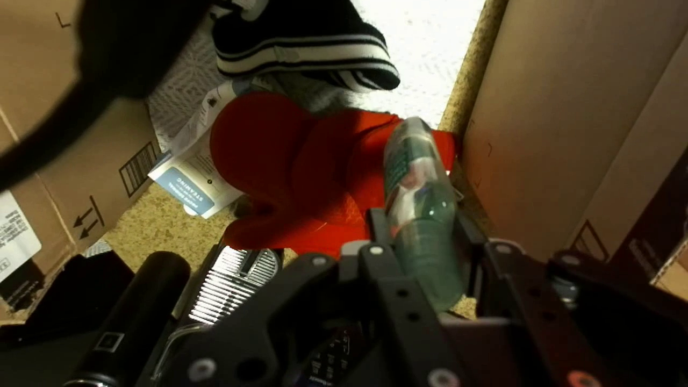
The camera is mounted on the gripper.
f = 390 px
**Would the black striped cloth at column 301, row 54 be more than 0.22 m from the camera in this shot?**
Yep.

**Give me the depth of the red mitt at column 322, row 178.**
About 0.437 m.

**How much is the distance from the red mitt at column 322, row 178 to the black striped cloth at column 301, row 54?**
About 0.133 m.

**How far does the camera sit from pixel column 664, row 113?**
About 0.209 m.

